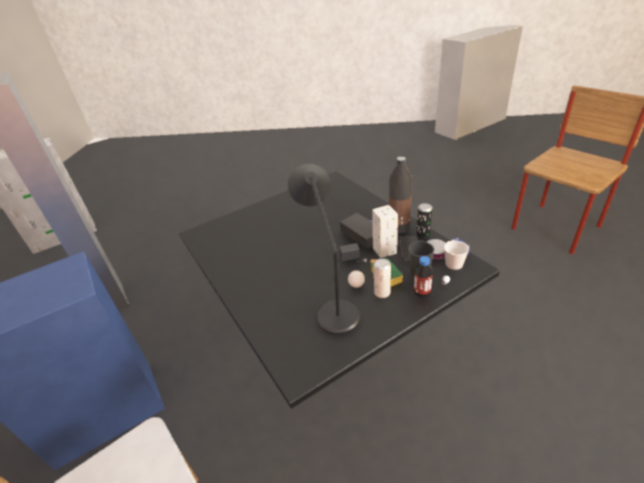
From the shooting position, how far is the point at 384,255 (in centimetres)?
152.5

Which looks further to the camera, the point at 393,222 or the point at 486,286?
the point at 486,286

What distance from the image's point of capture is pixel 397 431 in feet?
5.584

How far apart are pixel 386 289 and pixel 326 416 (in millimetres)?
789

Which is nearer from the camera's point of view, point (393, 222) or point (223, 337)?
point (393, 222)

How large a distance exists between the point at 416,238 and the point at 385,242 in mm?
168

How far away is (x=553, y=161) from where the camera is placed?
2.486 meters

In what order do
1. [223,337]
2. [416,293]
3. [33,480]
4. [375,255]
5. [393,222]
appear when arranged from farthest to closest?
[223,337]
[33,480]
[375,255]
[393,222]
[416,293]

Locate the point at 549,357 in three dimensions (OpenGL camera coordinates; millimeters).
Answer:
(1091, -556, -1915)

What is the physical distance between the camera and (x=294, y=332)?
4.186 feet

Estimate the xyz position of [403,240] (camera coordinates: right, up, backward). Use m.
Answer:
(0.321, 0.002, -1.585)

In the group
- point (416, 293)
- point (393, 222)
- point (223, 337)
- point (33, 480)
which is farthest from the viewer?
point (223, 337)

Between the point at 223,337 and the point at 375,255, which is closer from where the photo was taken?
the point at 375,255

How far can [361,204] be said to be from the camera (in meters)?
1.840

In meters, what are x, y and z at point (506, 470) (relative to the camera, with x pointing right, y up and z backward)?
(0.712, -0.882, -1.543)

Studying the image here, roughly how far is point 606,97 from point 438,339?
170.8cm

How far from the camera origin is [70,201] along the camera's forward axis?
200.3cm

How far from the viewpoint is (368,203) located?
6.040 ft

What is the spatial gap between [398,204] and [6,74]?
1825 millimetres

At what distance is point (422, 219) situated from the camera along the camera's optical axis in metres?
1.547

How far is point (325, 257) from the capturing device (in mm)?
1563

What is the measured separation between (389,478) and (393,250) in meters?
0.890

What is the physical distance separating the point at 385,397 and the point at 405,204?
0.898m
